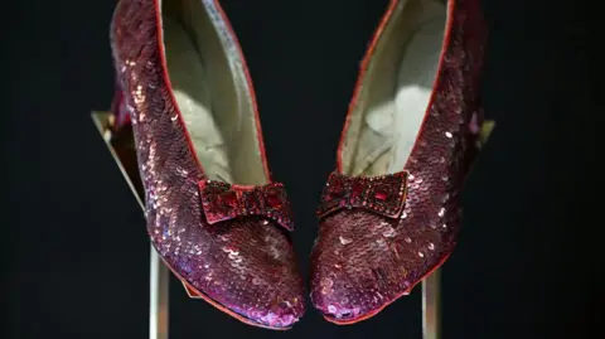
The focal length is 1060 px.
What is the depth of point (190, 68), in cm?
73.1
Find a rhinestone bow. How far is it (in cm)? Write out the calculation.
Pixel: (366, 194)
Endpoints: (322, 195), (406, 192)
Size in pixels = sqrt((406 - 322)**2 + (195 - 192)**2) = 84 px
True size ~ 4.9 cm
Depth = focal length * true size / size in pixels = 1060 * 4.9 / 84 = 61.8 cm
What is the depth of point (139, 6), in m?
0.659
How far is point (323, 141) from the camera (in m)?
0.846
